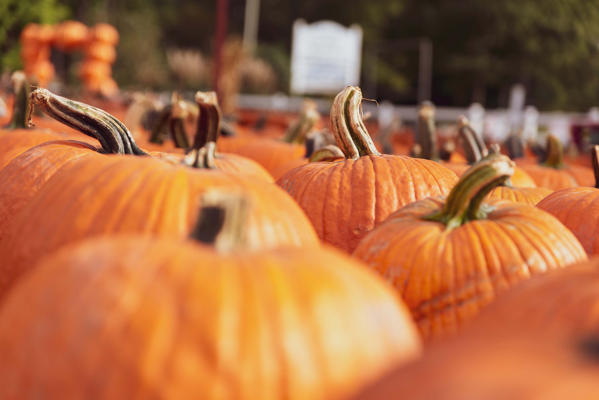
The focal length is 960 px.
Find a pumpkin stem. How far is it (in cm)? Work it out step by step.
Position in the image: (87, 122)
Edge pixels: (29, 93), (148, 155)
Size in the image = √((148 − 29)² + (155 − 93)²) = 134 px
Physical size ≈ 17.5 cm
Depth = focal length × physical size / size in the image = 960 × 17.5 / 134 = 125.4 cm
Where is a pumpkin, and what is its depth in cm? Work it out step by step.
Position in the image: (465, 249)
Edge pixels: (379, 273), (560, 222)
Size in the image = √((560 − 379)² + (273 − 222)²) = 188 px
Physical size ≈ 23.1 cm
Depth = focal length × physical size / size in the image = 960 × 23.1 / 188 = 118.0 cm
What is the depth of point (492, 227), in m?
1.19
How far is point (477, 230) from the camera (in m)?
1.19
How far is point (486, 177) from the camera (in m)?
1.17
